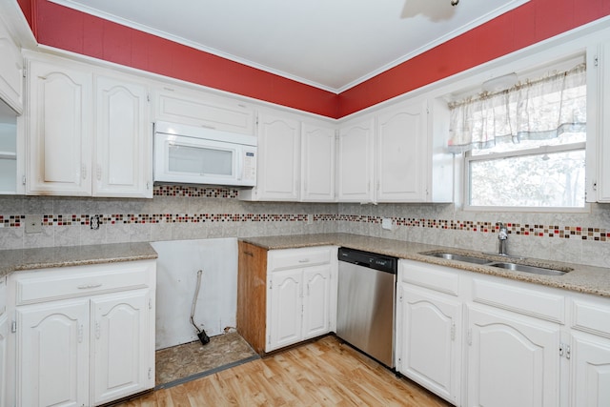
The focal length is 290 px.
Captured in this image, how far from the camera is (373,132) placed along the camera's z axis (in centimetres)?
267

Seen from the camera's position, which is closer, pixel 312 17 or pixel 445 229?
pixel 312 17

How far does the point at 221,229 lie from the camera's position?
8.83 ft

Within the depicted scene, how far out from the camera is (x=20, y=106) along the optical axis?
1.63 metres

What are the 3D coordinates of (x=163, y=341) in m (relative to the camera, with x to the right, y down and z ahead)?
(-1.18, 1.16, 2.40)

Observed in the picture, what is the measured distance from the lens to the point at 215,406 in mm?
1746

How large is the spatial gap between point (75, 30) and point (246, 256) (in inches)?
78.6

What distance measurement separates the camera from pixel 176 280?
246cm

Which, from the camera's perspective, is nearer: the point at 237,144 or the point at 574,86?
the point at 574,86

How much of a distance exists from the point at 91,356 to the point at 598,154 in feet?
9.60

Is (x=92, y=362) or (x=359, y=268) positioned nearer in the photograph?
(x=92, y=362)

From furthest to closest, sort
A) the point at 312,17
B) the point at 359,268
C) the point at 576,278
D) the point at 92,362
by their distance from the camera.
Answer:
the point at 359,268
the point at 312,17
the point at 92,362
the point at 576,278

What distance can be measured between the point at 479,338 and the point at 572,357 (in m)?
0.39

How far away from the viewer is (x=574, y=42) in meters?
1.55

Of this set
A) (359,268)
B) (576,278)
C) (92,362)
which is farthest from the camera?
(359,268)

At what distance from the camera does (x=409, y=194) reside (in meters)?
2.36

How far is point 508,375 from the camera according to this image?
148 centimetres

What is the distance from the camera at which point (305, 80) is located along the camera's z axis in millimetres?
2943

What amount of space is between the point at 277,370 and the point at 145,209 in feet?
5.34

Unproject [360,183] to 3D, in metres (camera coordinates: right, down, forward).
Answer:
(0.54, -0.20, 2.80)

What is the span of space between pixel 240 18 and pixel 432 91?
1.51m

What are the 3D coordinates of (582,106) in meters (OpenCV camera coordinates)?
(1.59, -0.56, 1.65)

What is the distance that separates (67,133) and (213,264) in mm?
1451
